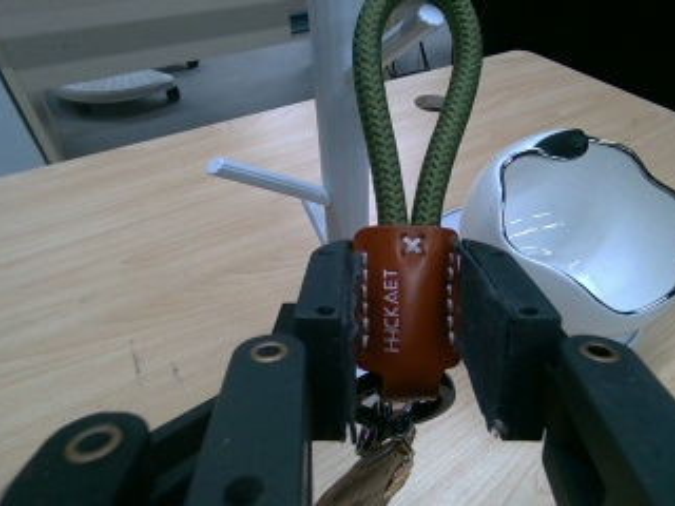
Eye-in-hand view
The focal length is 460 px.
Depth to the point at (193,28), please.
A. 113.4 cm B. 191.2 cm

A

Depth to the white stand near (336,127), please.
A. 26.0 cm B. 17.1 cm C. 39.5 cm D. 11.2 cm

B

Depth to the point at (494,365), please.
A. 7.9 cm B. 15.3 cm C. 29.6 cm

A

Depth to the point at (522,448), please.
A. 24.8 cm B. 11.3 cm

A

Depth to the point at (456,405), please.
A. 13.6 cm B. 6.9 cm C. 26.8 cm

C

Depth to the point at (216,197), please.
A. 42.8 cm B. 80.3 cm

A

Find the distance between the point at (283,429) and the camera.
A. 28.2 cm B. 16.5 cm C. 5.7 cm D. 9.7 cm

C

